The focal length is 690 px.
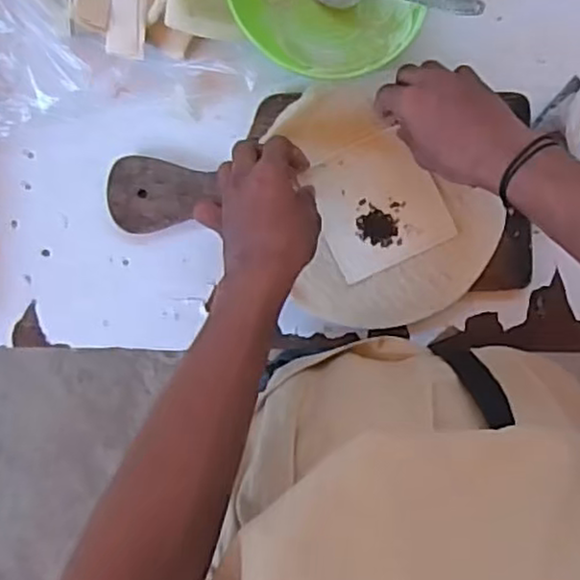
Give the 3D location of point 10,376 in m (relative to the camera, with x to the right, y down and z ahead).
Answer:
(-0.512, 0.160, 1.414)

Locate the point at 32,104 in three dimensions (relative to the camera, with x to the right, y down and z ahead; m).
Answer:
(-0.205, -0.153, 0.603)

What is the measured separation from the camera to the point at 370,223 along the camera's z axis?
0.572 meters

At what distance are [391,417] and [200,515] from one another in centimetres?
12.0

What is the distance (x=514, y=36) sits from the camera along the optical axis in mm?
558

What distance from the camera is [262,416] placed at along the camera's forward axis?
1.645 feet

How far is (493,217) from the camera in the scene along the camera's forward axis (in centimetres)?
55.2

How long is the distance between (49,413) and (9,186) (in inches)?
35.19

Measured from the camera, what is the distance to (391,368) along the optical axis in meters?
0.479

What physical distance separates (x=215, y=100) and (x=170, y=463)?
0.325 meters

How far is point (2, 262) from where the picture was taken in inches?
24.91

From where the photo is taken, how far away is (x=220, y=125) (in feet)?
1.948

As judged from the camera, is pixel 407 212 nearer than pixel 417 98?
No

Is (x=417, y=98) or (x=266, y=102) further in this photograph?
(x=266, y=102)

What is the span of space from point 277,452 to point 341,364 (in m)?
0.086

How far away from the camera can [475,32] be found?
0.559m

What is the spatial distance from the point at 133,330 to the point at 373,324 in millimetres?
205

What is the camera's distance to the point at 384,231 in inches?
22.51

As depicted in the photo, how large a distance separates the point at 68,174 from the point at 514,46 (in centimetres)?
38.9

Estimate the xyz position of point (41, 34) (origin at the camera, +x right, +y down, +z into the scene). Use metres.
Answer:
(-0.196, -0.209, 0.595)
